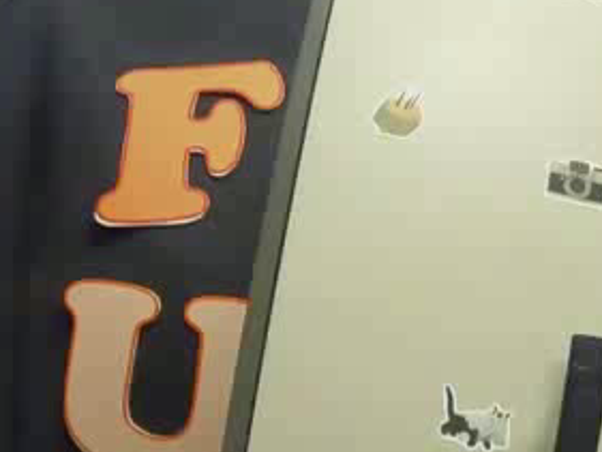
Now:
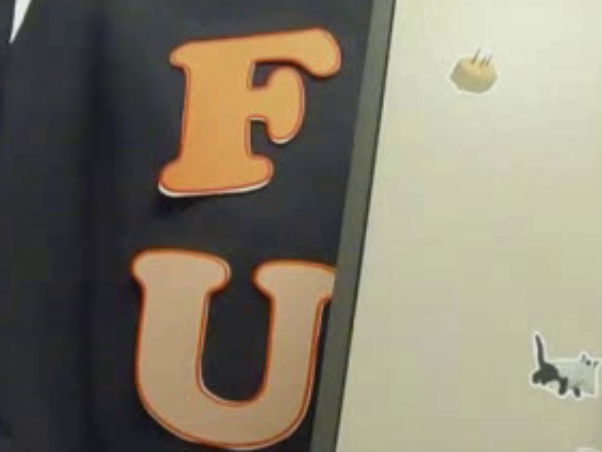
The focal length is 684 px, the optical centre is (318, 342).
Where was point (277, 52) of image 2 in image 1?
[221, 83]
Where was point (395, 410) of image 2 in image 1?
out of view
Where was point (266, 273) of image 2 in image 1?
[197, 308]
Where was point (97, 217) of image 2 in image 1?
[32, 243]
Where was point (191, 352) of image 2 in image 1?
[120, 384]
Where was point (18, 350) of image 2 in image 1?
out of view
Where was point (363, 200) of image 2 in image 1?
[277, 240]
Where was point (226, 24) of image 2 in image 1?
[173, 52]
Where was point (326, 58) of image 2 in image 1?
[270, 92]
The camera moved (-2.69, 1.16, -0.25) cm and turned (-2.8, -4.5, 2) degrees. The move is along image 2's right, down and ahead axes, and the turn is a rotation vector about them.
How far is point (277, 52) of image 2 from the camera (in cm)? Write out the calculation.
In image 1: (221, 83)
Lens distortion: too large to triangulate
Depth ≈ 96.9 cm
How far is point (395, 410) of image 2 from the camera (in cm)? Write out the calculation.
In image 1: out of view, so can't triangulate
Depth ≈ 47.6 cm
